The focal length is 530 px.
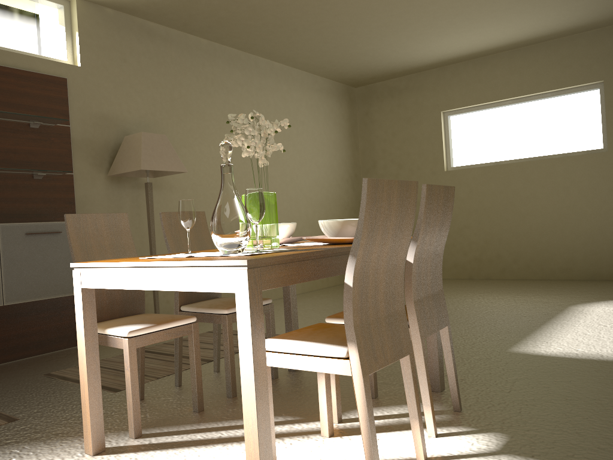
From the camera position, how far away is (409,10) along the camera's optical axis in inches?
212

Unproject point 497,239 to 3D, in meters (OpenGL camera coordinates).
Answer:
(2.55, -0.12, -7.11)

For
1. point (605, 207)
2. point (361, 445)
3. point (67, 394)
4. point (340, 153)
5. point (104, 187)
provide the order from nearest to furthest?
point (361, 445) < point (67, 394) < point (104, 187) < point (605, 207) < point (340, 153)

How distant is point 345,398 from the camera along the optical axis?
2688mm

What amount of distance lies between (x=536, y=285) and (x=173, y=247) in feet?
15.9

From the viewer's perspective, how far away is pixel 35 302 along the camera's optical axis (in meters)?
4.17

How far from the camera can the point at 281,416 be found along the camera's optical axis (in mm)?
2482

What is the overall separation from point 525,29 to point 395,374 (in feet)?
15.9

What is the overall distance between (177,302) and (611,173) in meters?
5.52

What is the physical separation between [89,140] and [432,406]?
12.4 ft

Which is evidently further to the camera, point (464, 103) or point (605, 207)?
point (464, 103)

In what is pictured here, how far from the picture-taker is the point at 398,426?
2.27 m

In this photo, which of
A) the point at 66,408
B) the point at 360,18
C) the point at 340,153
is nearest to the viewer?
the point at 66,408

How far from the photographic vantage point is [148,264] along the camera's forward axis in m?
1.88

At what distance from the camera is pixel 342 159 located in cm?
792

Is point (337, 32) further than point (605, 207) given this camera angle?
No

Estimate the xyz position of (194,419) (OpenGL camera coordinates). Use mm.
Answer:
(-532, -898, -2517)

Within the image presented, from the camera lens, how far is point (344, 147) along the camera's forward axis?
7977 mm

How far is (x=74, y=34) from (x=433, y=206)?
391 centimetres

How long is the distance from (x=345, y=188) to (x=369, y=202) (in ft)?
20.7

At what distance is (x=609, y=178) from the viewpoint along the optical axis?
629 centimetres

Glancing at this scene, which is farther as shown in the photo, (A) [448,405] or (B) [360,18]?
(B) [360,18]

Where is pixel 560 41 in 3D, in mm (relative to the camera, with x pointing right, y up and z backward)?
(3125, 2328, -6544)
